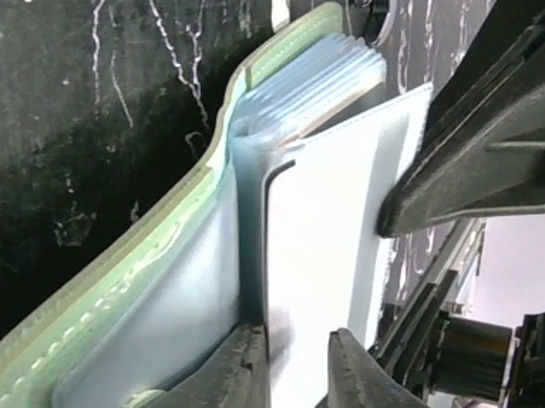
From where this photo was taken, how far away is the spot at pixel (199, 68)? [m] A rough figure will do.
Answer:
0.14 meters.
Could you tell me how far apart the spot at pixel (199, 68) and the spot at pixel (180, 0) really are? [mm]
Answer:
15 millimeters.
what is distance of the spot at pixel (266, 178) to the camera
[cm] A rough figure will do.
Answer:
12 centimeters.
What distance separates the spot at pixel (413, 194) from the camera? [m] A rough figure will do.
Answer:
0.16 meters.
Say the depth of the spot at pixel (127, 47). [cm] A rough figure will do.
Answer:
12 centimeters.
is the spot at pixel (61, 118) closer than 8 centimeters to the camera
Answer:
Nope.
